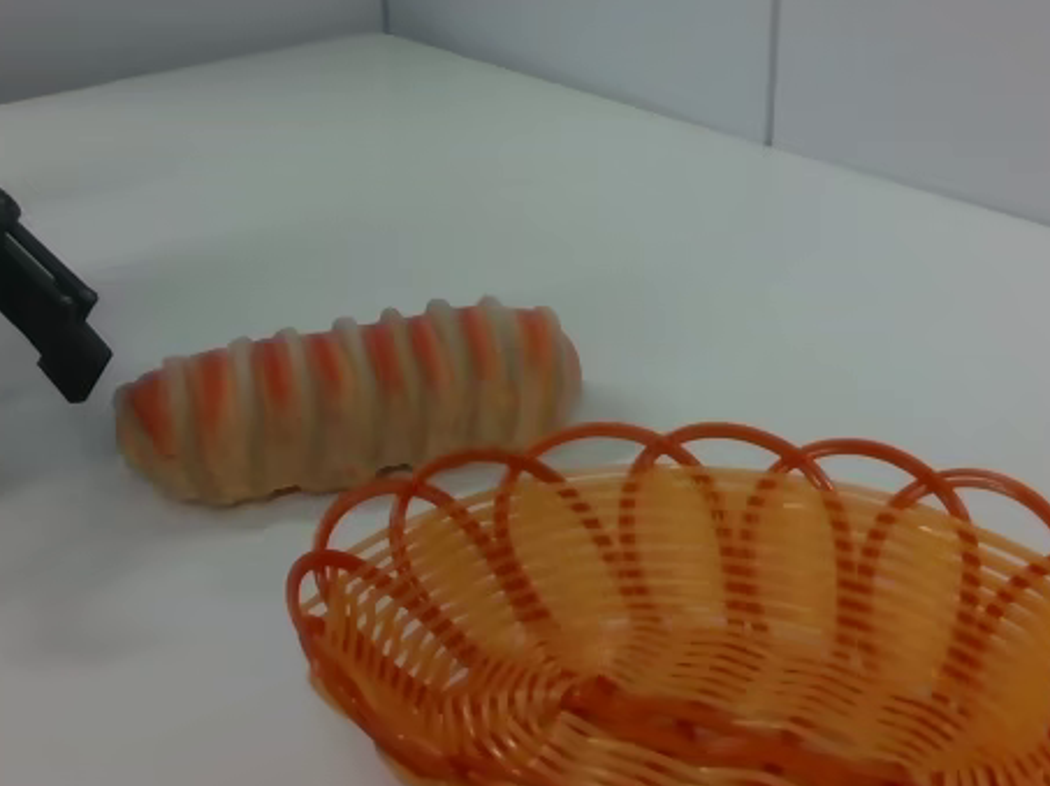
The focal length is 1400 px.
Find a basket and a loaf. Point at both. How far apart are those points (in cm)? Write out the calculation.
Basket: pixel (684, 673), depth: about 33.9 cm
Loaf: pixel (256, 418), depth: about 42.4 cm
Difference in the image plane: about 12.9 cm
Depth difference = 42.4 - 33.9 = 8.5 cm
Straight-line distance = sqrt(difference in the image plane^2 + depth difference^2) = sqrt(12.9^2 + 8.5^2) = 15.4 cm
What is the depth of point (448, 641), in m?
0.34
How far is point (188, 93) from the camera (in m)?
0.93
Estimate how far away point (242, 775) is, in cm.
32.9
